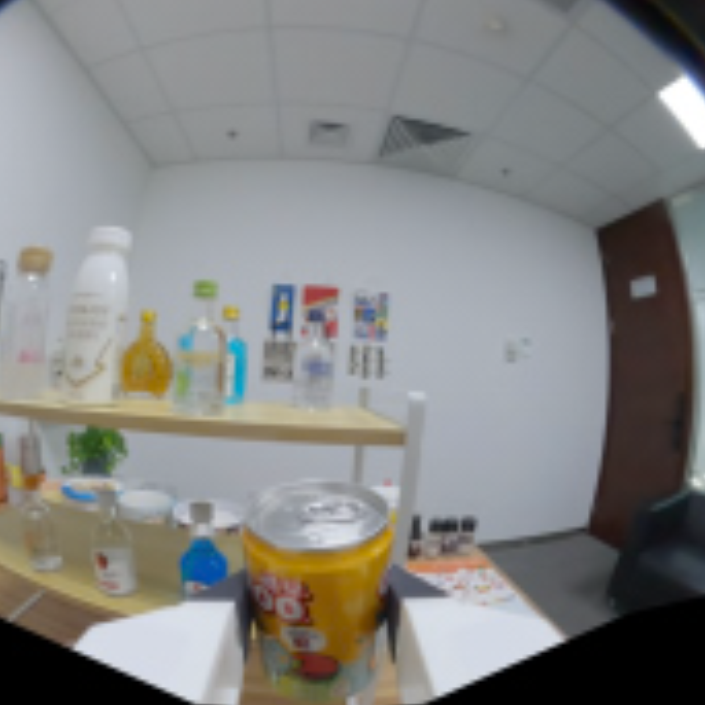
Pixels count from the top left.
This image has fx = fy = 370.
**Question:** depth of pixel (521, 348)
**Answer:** That's 226 cm.

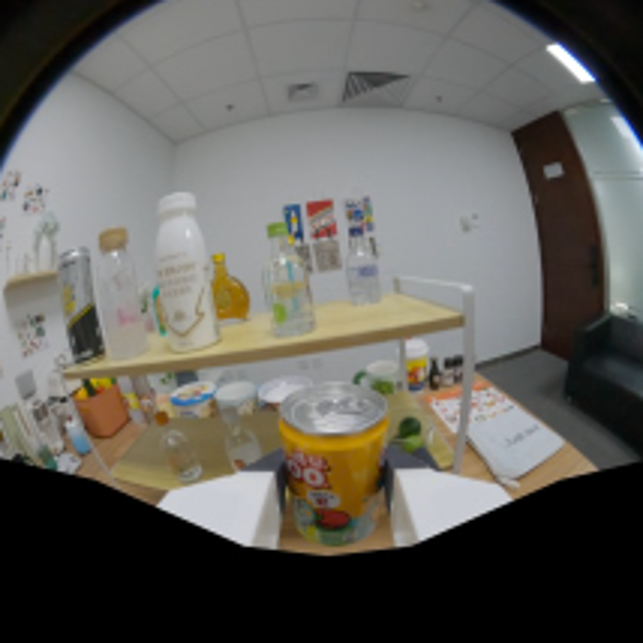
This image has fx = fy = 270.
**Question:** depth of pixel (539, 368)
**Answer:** That's 184 cm.

